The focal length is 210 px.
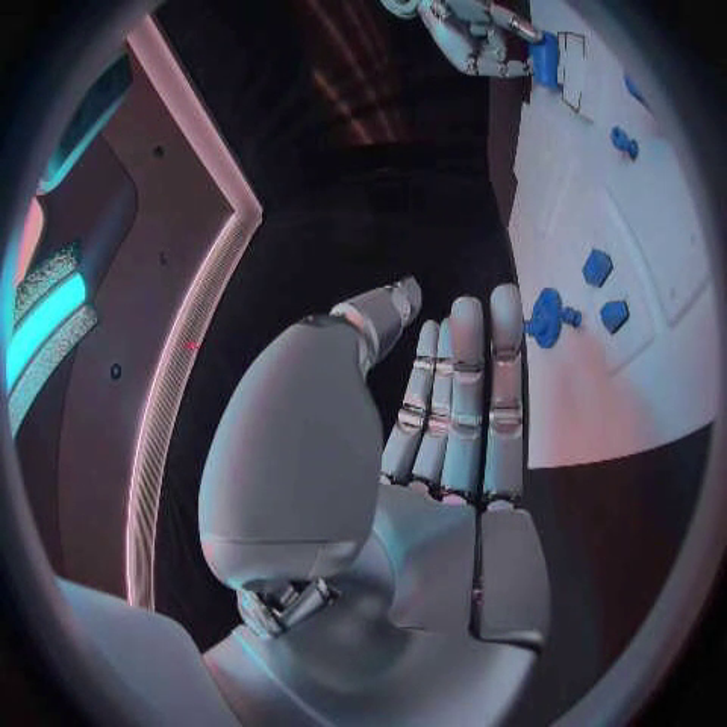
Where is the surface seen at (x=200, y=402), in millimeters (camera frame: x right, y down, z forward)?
(-1141, 227, 1128)

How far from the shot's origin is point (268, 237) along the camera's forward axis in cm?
140.2

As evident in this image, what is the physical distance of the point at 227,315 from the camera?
1276 mm

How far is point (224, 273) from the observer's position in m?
1.409

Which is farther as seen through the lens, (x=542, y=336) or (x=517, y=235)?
(x=517, y=235)

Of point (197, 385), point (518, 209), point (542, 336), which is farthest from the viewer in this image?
point (197, 385)

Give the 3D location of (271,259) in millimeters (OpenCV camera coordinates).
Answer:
(-645, -564, 1254)

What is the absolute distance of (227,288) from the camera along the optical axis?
4.663 feet

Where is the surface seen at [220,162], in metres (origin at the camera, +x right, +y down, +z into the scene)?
(-1.202, -1.323, 1.122)

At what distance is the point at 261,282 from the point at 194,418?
0.908 m

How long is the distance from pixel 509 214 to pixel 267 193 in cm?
196.5

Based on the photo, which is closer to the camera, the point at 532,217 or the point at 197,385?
the point at 532,217

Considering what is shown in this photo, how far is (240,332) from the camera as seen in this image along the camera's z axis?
1149 mm

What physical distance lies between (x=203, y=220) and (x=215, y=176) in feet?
1.057

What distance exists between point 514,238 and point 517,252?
1.09 inches

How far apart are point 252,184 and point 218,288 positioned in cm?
86.6

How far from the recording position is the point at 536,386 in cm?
20.7

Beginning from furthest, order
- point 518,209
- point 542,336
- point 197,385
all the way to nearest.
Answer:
point 197,385, point 518,209, point 542,336

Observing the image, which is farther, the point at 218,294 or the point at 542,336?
the point at 218,294

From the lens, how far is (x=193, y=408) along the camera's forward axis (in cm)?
114.9

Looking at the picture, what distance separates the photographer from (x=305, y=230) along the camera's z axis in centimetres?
120.1

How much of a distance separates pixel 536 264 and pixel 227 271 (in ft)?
6.325

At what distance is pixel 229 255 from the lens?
55.75 inches
